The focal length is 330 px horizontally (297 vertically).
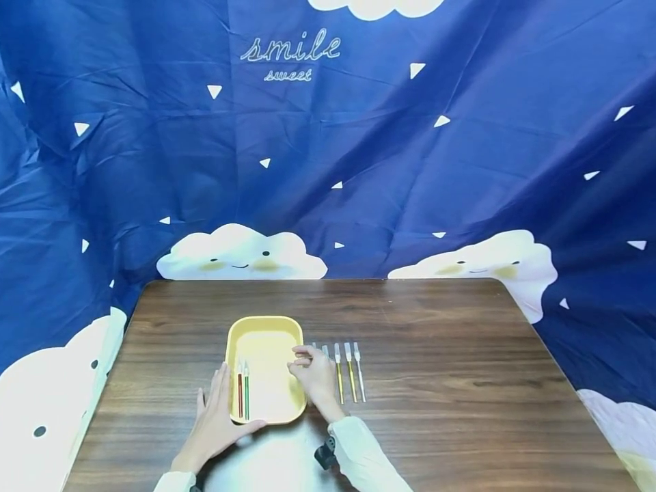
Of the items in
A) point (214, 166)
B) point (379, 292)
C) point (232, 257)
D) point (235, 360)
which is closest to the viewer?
point (214, 166)

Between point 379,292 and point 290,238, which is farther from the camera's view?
point 379,292

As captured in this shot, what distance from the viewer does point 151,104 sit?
0.517 meters

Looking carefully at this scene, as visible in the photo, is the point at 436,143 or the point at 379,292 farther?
the point at 379,292

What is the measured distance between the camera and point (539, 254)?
0.880 meters

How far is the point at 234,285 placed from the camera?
0.951 m

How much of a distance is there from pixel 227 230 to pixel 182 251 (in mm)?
155

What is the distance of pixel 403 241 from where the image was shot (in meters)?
0.801

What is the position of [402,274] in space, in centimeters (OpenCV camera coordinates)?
(20.4, 8.7, 95.1)

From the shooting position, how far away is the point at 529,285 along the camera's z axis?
0.938 m

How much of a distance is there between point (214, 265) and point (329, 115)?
1.740 feet

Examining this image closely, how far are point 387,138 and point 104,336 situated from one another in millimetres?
718

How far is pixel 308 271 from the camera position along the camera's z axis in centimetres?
91.7

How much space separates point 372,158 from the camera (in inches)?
26.11

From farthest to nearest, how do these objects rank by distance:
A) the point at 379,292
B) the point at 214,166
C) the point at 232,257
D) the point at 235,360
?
the point at 379,292
the point at 232,257
the point at 235,360
the point at 214,166

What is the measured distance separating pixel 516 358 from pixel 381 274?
36.5 cm

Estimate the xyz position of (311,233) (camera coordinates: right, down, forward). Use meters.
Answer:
(-0.041, -0.034, 0.807)

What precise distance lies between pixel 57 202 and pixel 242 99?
343mm

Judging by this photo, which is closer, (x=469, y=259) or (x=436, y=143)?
(x=436, y=143)

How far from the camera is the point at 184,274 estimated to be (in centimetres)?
88.7

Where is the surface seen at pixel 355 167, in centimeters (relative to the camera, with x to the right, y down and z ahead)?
(5.4, -17.6, 67.3)

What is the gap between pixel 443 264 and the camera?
90.8 centimetres

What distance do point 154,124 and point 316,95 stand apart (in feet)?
0.956
